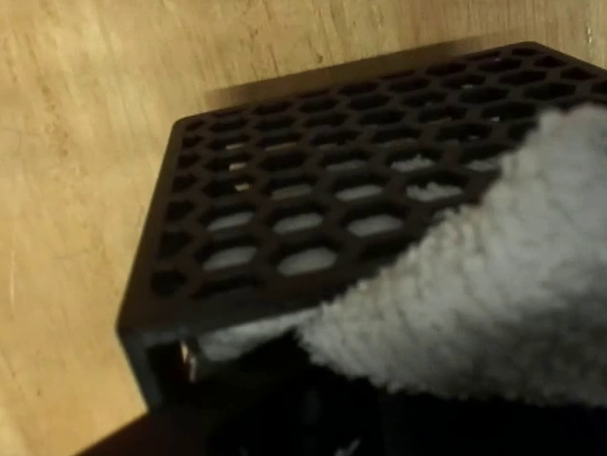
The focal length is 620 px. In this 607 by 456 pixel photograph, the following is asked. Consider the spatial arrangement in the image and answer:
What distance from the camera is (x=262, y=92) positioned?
10.76 inches

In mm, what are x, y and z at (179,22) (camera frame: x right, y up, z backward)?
(-53, 88, -263)

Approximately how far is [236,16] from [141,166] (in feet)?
0.26

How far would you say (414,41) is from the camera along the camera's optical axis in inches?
10.40

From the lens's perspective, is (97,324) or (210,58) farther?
(97,324)

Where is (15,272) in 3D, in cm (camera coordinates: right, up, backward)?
(-14.3, -2.2, -30.5)

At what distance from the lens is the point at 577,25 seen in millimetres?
261

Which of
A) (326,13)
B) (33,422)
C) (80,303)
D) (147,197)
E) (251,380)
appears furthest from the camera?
(33,422)

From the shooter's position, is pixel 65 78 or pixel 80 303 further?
pixel 80 303

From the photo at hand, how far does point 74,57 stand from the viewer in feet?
0.88

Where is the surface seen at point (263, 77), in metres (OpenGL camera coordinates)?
(-0.018, 0.066, -0.270)

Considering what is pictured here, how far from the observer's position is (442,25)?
26.1 centimetres

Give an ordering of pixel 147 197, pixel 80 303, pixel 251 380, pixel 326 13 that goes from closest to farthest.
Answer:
pixel 251 380, pixel 326 13, pixel 147 197, pixel 80 303

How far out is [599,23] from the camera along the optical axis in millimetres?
260

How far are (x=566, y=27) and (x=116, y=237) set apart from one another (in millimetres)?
222

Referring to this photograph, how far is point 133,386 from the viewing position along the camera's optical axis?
32.7 centimetres

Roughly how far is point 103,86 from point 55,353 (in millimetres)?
142

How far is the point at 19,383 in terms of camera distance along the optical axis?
32.8cm

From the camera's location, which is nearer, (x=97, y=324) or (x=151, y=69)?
(x=151, y=69)

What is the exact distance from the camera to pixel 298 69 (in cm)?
26.9

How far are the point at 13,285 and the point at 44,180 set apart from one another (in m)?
0.06

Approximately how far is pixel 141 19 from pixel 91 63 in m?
0.03

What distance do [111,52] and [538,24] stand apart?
18.3cm
